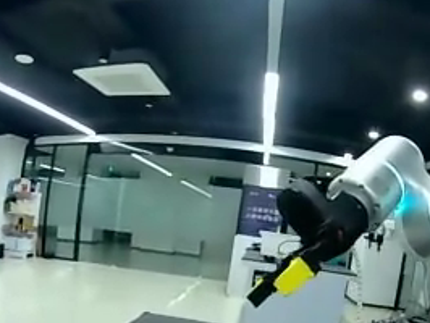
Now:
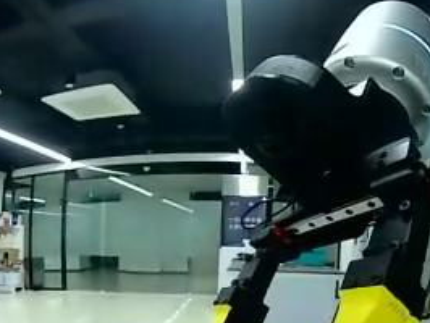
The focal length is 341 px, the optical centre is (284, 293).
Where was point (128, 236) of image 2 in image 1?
[144, 214]
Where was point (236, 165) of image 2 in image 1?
[259, 155]
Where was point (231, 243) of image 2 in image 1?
[247, 232]
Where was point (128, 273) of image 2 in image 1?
[140, 250]
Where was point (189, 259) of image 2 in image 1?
[203, 242]
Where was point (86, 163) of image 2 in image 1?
[110, 138]
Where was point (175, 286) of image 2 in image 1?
[185, 268]
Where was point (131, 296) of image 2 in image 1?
[141, 273]
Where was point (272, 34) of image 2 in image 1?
[309, 32]
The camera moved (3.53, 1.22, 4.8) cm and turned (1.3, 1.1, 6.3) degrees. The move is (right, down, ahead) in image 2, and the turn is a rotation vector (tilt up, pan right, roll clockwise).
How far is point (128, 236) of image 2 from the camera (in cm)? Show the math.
Match in image 1: (144, 214)
Lens distortion: too large to triangulate
Depth by eye ≈ 479.5 cm
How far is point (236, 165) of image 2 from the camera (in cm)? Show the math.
Match in image 1: (259, 155)
Lens distortion: too large to triangulate
Depth by eye ≈ 489.8 cm
